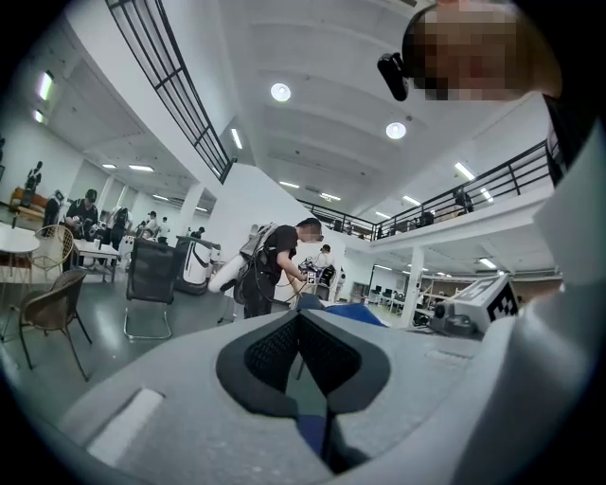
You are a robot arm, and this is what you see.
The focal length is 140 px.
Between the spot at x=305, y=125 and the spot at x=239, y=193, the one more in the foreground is the spot at x=239, y=193.
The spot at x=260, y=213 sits 3.66m from the camera.
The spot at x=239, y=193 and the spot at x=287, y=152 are 3.69m apart.
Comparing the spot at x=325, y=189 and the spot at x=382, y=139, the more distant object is the spot at x=325, y=189.
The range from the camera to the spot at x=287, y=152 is 5.97m.
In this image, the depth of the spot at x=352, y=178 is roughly 6.22m.
